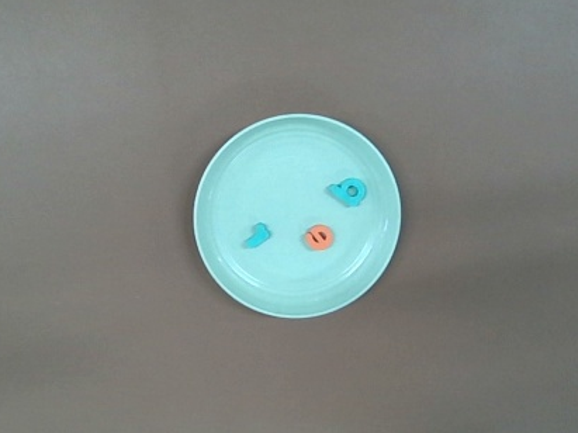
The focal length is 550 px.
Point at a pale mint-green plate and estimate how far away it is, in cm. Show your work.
Pixel: (269, 177)
Endpoints: (194, 215), (400, 215)
Span in the image = 400 - 194 = 206 px
Actual span ≈ 19.7 cm
Distance from the camera = focal length · actual span / span in the image = 550 · 19.7 / 206 = 52.6 cm
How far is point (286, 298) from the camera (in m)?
0.557
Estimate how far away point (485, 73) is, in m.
0.509
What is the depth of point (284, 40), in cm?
50.1
